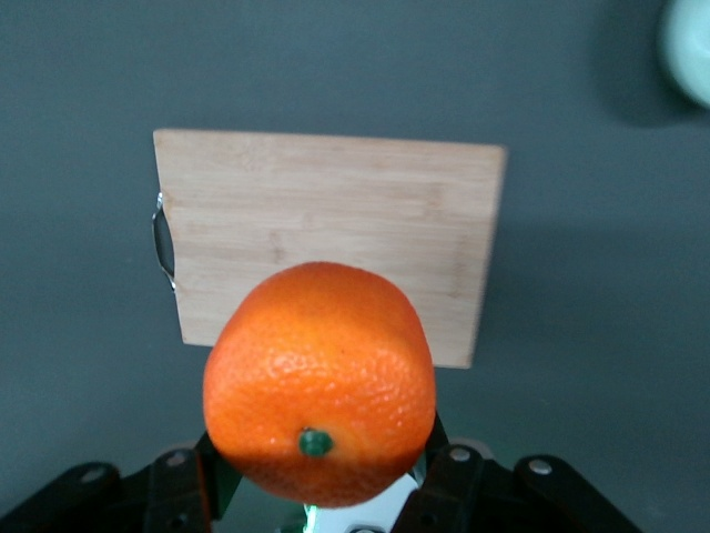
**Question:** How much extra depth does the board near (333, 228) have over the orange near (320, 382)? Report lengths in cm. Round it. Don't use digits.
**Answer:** thirty-three centimetres

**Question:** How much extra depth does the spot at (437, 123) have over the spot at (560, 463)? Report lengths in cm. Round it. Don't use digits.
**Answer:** twenty-nine centimetres

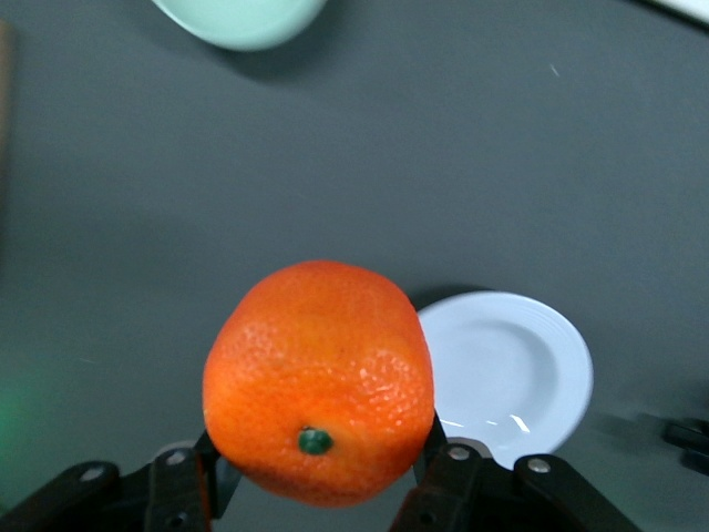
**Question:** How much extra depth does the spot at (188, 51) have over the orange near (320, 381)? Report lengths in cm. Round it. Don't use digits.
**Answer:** twenty-three centimetres

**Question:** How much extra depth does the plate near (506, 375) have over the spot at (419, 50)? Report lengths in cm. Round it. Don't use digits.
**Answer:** ten centimetres

